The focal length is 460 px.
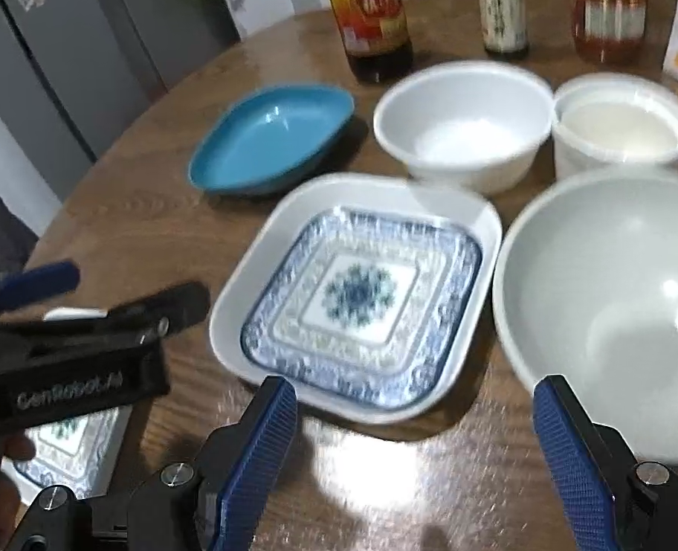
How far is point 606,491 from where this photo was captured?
63 mm

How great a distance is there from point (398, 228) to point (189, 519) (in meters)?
0.235

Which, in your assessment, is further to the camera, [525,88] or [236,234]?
[236,234]

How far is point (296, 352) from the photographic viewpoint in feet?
0.830

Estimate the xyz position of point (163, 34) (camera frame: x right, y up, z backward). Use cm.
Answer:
(-53.6, 68.2, -113.6)

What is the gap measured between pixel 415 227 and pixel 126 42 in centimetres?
114.3

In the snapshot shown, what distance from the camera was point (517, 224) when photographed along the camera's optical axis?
0.189 m

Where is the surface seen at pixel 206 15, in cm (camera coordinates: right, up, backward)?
(-45.7, 81.4, -126.2)

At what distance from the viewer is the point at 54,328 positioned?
13.4 cm

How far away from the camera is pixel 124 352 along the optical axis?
0.415 feet

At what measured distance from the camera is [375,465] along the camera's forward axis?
8.00 inches

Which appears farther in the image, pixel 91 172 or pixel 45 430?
pixel 91 172

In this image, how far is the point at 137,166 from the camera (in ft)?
1.521

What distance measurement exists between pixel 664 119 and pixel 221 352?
0.292 m

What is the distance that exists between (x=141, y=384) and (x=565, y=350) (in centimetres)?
18.1

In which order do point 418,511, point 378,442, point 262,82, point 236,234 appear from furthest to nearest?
1. point 262,82
2. point 236,234
3. point 378,442
4. point 418,511

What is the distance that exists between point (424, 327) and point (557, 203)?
0.308 ft

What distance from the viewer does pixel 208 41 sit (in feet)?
4.297

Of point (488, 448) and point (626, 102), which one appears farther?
point (626, 102)

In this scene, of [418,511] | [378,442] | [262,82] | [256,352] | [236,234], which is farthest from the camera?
[262,82]

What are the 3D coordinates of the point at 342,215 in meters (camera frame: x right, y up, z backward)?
(0.002, 0.040, -0.307)

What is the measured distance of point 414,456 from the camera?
0.656 ft

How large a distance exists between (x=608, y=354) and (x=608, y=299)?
0.029 meters
